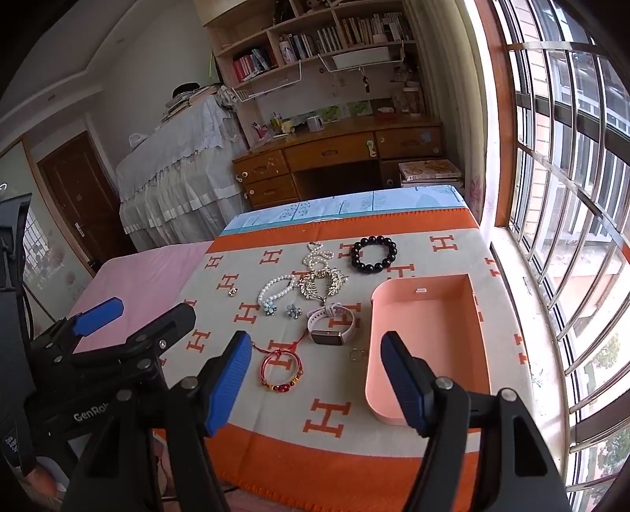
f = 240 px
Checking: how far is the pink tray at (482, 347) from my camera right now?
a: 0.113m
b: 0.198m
b: 0.198m

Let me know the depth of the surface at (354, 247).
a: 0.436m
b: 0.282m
a: 0.436m

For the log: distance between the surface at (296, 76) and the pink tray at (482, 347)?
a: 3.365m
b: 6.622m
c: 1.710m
c: 1.710m

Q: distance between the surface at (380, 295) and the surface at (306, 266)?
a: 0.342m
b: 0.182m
b: 0.182m

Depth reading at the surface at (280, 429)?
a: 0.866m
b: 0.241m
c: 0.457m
b: 0.241m

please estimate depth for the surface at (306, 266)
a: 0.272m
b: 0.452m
b: 0.452m

